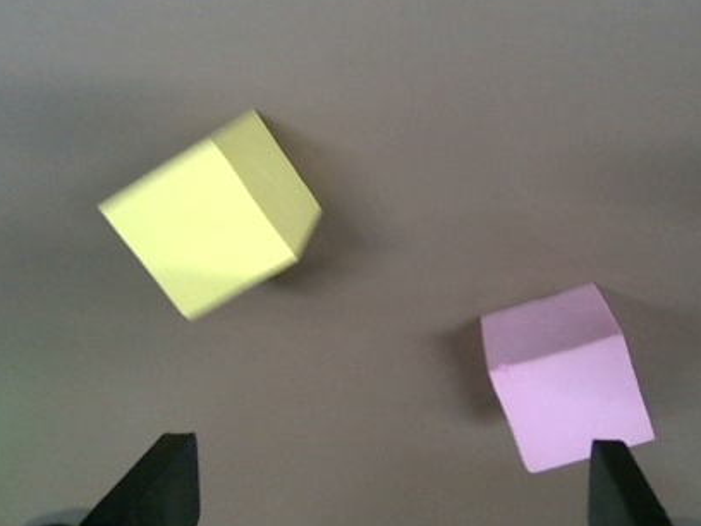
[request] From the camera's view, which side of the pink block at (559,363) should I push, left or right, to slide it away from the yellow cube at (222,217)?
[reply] left
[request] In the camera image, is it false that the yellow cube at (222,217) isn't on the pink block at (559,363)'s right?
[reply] no
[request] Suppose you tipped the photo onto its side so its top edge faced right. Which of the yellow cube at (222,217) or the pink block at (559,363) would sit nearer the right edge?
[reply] the yellow cube
